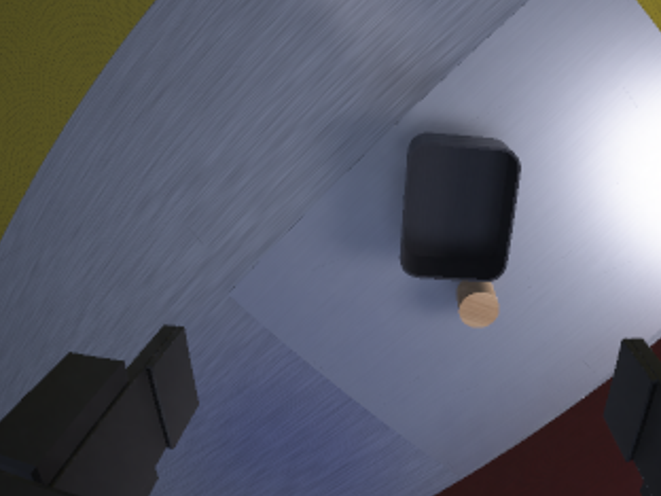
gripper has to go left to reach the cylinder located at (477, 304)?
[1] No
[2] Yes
1
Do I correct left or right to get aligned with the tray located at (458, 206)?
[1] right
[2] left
1
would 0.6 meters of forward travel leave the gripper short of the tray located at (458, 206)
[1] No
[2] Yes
1
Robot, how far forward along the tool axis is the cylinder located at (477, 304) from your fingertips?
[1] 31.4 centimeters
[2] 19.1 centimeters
1
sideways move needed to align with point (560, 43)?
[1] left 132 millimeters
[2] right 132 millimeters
2
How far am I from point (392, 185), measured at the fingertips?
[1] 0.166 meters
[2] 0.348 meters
2
